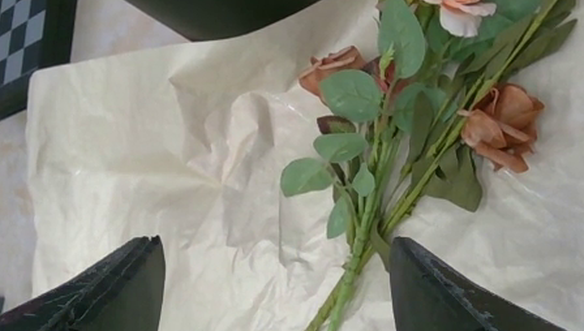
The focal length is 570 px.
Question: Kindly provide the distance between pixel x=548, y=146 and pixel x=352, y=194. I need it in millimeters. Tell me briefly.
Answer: 119 mm

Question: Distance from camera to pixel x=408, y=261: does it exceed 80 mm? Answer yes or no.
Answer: yes

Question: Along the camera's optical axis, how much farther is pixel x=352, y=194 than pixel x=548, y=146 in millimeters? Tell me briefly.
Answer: By about 54 mm.

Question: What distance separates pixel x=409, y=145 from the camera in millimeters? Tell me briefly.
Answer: The camera is 348 mm from pixel x=409, y=145.

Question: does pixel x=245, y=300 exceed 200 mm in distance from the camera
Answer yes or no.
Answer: yes

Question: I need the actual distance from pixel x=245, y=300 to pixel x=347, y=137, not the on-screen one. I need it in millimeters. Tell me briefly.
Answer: It comes to 142 mm.

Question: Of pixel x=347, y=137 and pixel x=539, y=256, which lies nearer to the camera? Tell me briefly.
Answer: That's pixel x=539, y=256.

